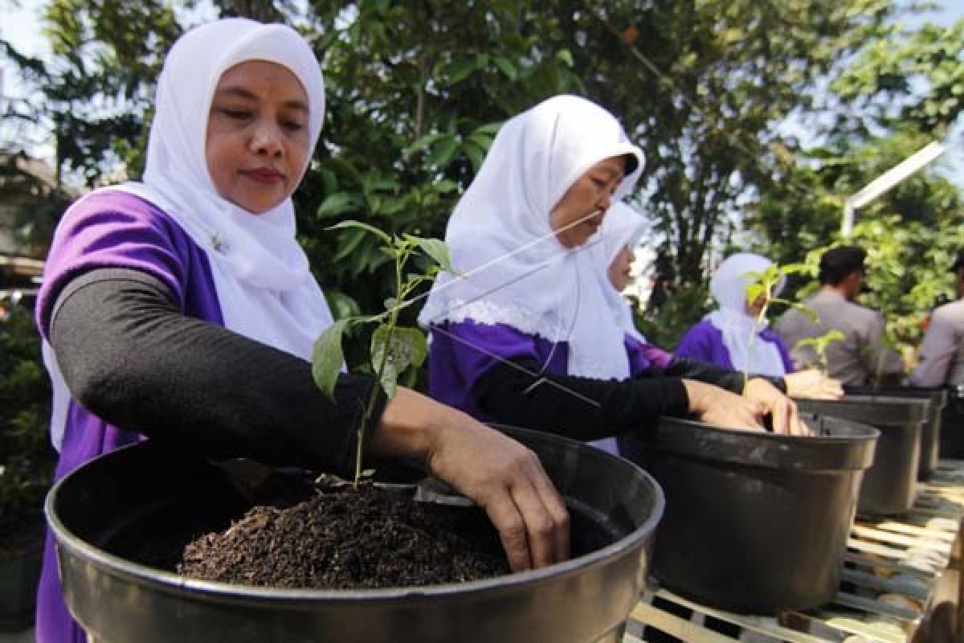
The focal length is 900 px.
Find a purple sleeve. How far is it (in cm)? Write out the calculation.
Pixel: (110, 246)
Edge pixels: (44, 267), (173, 227)
Span in the image = √((173 - 44)² + (267 - 227)²) = 135 px
True span ≈ 14.9 cm
Depth = focal length × true span / span in the image = 900 × 14.9 / 135 = 99.3 cm
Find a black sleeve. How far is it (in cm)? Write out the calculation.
Pixel: (198, 378)
Edge pixels: (53, 318), (353, 443)
Span in the image = √((353 - 53)² + (443 - 318)²) = 325 px
True span ≈ 29.0 cm
Depth = focal length × true span / span in the image = 900 × 29.0 / 325 = 80.3 cm
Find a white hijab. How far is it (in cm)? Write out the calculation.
Pixel: (212, 221)
Edge pixels: (221, 21), (235, 330)
Span in the image = √((235 - 221)² + (330 - 21)²) = 309 px
True span ≈ 44.2 cm
Depth = focal length × true span / span in the image = 900 × 44.2 / 309 = 128.7 cm
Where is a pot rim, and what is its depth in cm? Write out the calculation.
Pixel: (348, 595)
Edge pixels: (63, 547), (651, 533)
Span in the image = √((651 - 63)² + (547 - 533)²) = 588 px
True span ≈ 39.5 cm
Depth = focal length × true span / span in the image = 900 × 39.5 / 588 = 60.5 cm
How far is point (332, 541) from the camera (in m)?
0.748
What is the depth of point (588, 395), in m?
1.468
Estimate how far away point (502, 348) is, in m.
1.540
